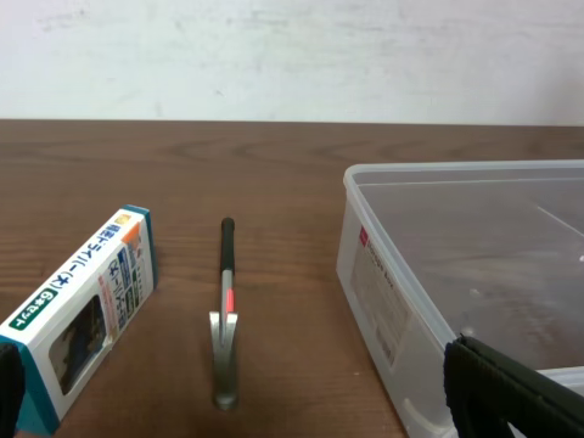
Operator: Depth of the box @ (68, 323) from the viewer in centimeters? Tell me briefly.
Robot: Close to 21.8 cm.
Operator: On which side, left or right, of the fingers is the box @ (68, 323)? Tell me briefly.
Robot: The box @ (68, 323)? left.
